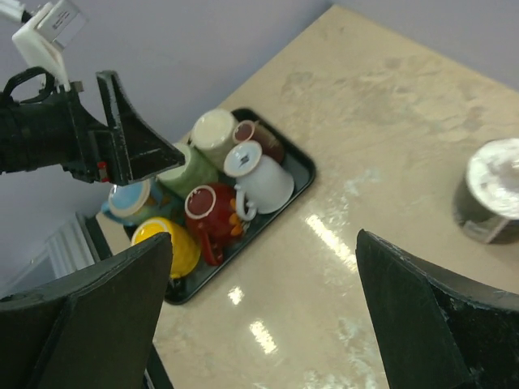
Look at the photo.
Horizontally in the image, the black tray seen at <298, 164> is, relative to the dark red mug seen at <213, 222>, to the right.
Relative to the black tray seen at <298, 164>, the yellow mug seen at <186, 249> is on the left in the image.
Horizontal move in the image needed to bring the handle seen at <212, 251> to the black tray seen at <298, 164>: right.
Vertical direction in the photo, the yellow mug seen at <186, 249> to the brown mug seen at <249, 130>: up.
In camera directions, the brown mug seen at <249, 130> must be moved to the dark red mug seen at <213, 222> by 5 centimetres to the left, 15 centimetres down and 2 centimetres back.
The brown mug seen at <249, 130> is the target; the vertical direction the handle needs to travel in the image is up.
